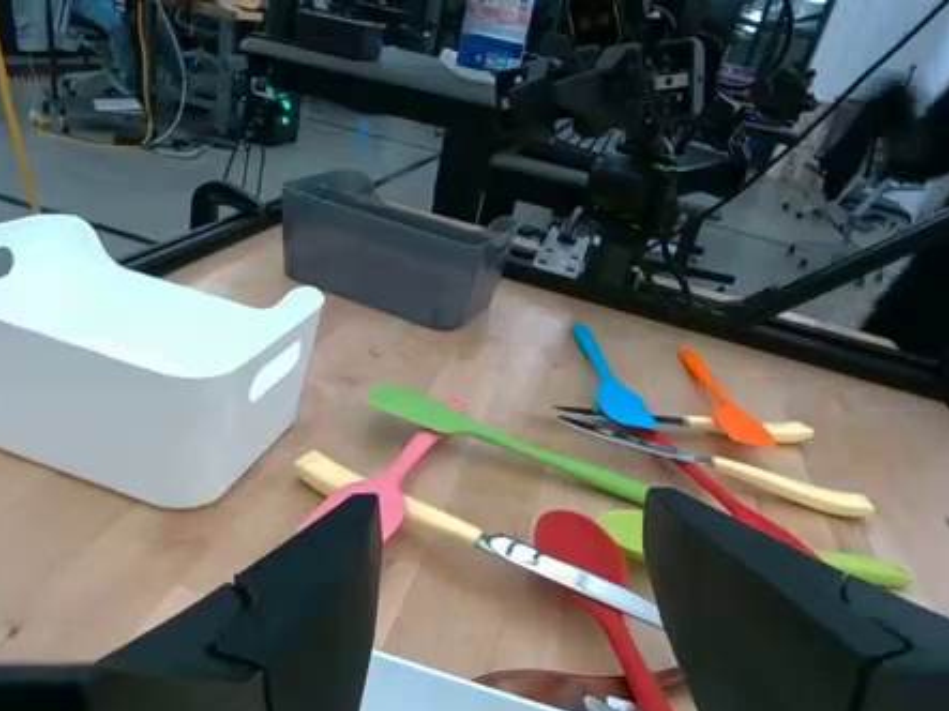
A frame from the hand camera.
The forward distance from the fingertips along the tool axis to the pale handle at 845,504 is 0.296 m.
Only counting the approach direction, the orange utensil at 744,429 is forward of the fingertip plane by 0.361 m.
The lateral move that lines the hand up with the pale handle at 845,504 is 0.248 m right.
The orange utensil at 744,429 lies to the gripper's right.
